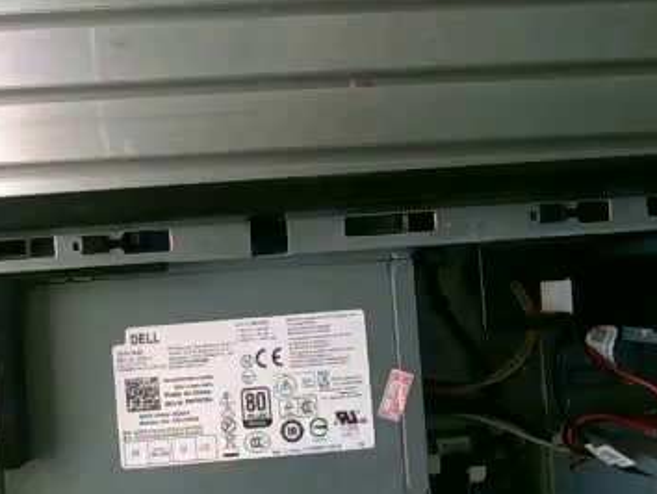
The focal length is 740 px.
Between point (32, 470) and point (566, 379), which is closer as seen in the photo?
point (32, 470)

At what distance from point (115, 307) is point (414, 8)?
0.26 metres

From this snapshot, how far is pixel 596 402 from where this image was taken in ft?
1.13

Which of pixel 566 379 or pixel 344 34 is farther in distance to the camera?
pixel 344 34

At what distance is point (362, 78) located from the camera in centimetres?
39.4

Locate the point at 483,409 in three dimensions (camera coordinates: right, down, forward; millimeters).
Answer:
(76, 81, 378)

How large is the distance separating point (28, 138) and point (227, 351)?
8.24 inches

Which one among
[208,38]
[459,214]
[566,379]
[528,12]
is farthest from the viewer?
[528,12]

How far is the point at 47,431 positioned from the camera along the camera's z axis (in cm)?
21.0

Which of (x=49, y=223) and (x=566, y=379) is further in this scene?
(x=566, y=379)

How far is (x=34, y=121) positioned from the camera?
1.202 ft

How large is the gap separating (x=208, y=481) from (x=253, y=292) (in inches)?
2.33

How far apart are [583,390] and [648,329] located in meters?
0.05

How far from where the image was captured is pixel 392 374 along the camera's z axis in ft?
0.75

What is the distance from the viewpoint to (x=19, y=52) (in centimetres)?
36.7

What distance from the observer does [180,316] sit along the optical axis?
0.22 m

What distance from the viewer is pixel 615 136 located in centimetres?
41.3

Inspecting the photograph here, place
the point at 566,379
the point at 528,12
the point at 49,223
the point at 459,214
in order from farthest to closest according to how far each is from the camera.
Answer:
1. the point at 528,12
2. the point at 566,379
3. the point at 459,214
4. the point at 49,223

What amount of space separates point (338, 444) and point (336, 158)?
195 mm

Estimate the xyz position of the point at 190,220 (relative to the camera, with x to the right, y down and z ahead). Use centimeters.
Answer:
(-4.0, -0.8, 21.2)

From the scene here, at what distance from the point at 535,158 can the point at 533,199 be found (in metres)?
0.18

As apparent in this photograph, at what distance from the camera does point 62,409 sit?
21.2 centimetres

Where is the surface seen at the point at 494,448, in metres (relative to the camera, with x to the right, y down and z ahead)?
(0.082, 0.101, 0.378)
